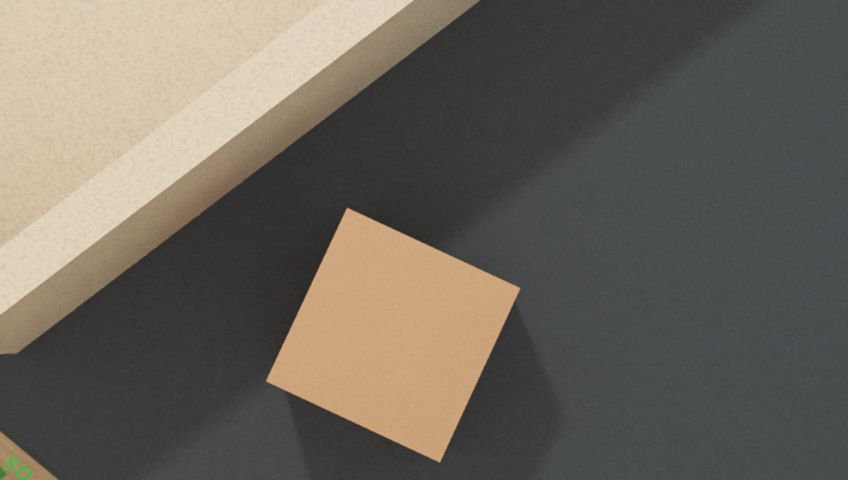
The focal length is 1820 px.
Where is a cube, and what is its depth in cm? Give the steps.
Position in the image: (393, 335)
Edges: (352, 421), (433, 248)
Size in the image = sqrt((433 - 352)**2 + (421 - 248)**2) = 191 px
Real size ~ 4.9 cm
Distance from the camera = focal length * real size / size in the image = 1820 * 4.9 / 191 = 46.7 cm
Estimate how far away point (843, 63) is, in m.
0.521
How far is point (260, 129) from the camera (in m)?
0.461
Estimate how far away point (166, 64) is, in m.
0.518
